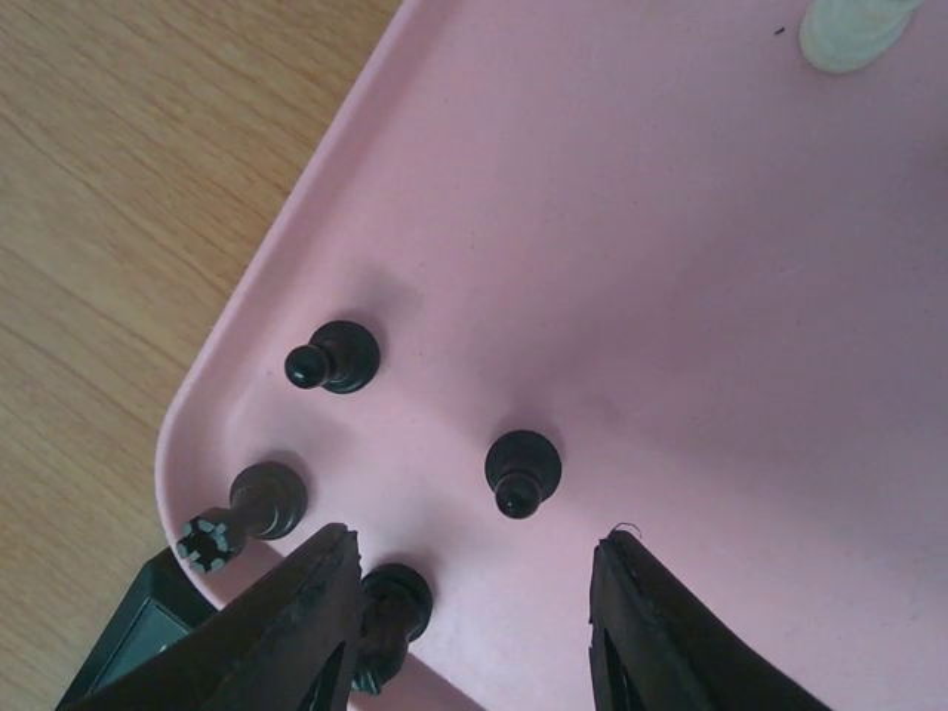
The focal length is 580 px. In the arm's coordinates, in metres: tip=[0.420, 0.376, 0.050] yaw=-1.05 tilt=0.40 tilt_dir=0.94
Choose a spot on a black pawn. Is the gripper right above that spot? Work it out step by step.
Black pawn: pixel (519, 471)
Going straight down, the gripper lands at: (505, 501)
Error right in the image ≈ 0.004 m
Error up in the image ≈ 0.011 m
Image right, in the arm's axes = (cos(yaw), sin(yaw)) = (cos(-1.05), sin(-1.05)) = (0.498, -0.867)
Image up, in the arm's axes = (-sin(yaw), cos(yaw)) = (0.867, 0.498)
Move = error right * image right + error up * image up = 0.004 * (0.498, -0.867) + 0.011 * (0.867, 0.498) = (0.012, 0.002) m
New position = tip + move = (0.420, 0.376) + (0.012, 0.002) = (0.432, 0.378) m
Length of the move = sqrt(0.012^2 + 0.002^2) = 0.012 m
Lined up (within 0.02 m)? 0.012 < 0.02, so yes
